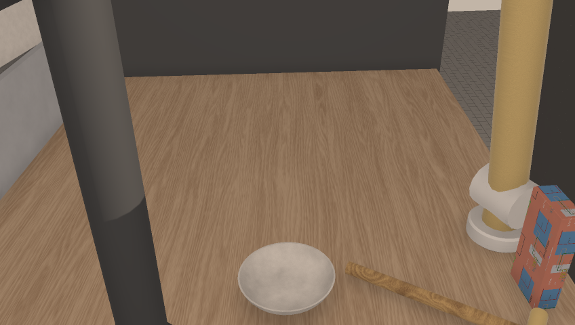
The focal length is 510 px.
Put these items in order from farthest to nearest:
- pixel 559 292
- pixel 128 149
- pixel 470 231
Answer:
pixel 470 231 > pixel 559 292 > pixel 128 149

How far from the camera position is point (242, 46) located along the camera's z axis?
1.73 metres

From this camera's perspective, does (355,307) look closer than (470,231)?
Yes

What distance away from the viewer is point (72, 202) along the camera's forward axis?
45.86 inches

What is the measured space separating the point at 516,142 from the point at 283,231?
47.1 cm

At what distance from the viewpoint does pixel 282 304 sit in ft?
2.90

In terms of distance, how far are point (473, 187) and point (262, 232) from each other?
0.42 m

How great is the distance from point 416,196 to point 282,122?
0.48 meters

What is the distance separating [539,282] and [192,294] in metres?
0.58

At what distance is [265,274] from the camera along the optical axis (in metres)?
0.94

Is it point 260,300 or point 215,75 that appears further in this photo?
point 215,75

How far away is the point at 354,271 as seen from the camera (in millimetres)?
923

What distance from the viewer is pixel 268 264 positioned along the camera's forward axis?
0.95 meters

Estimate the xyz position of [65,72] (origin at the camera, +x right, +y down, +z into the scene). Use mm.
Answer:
(-186, -75, 431)

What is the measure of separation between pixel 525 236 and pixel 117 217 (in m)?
0.68

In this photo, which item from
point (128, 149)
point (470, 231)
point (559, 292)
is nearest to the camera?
point (128, 149)

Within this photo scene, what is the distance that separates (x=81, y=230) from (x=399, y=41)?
1.17 metres

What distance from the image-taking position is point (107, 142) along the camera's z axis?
18.53 inches

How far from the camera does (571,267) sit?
155.5 centimetres

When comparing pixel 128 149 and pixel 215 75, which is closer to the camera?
pixel 128 149

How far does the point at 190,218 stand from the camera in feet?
3.62

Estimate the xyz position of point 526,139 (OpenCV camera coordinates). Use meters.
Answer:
(0.402, -0.039, 0.865)

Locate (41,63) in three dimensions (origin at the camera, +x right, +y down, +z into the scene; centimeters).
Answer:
(-66.4, -26.6, 139.0)
